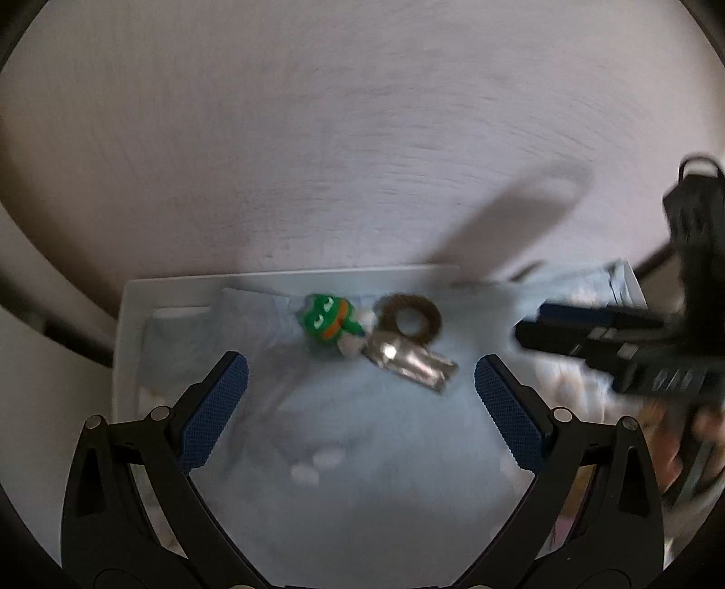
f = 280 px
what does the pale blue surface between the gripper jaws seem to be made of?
It seems to be made of fabric.
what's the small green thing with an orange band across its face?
It looks like a small toy figure of a masked turtle character.
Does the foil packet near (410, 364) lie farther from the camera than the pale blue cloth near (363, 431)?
Yes
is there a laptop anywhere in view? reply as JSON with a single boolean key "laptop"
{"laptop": false}
